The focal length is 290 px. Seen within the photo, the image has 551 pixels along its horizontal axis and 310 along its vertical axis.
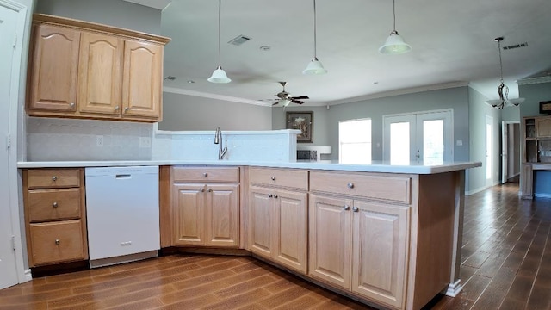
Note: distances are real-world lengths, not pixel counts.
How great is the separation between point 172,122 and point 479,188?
789 centimetres

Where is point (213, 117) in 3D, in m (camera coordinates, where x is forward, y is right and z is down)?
(8.15, -1.72, -1.03)

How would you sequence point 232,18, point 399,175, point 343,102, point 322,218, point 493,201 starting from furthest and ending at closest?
point 343,102, point 493,201, point 232,18, point 322,218, point 399,175

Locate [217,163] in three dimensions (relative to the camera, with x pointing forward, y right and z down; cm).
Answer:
(272, -54, 8)

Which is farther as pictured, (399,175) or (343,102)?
(343,102)

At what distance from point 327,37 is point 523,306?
345cm

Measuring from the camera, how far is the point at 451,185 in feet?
6.43

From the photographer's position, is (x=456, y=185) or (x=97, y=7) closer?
(x=456, y=185)

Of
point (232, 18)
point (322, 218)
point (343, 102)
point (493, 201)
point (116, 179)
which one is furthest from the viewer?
point (343, 102)

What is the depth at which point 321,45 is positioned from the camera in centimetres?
431

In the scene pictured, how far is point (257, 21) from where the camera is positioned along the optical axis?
355 cm

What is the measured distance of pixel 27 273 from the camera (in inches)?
88.0

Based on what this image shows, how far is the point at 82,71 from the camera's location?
103 inches

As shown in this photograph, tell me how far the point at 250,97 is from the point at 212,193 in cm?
622

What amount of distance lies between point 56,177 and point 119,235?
673 mm

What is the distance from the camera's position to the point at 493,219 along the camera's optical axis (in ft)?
14.2

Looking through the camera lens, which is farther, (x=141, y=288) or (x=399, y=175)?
(x=141, y=288)

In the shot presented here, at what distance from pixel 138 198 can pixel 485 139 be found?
839cm

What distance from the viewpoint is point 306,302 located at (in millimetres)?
1910

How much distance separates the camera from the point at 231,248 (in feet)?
9.07

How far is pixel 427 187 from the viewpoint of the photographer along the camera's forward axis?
1641mm

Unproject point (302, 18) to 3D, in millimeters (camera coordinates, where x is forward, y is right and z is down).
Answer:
(3443, 317, -1593)

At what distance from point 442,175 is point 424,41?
310cm
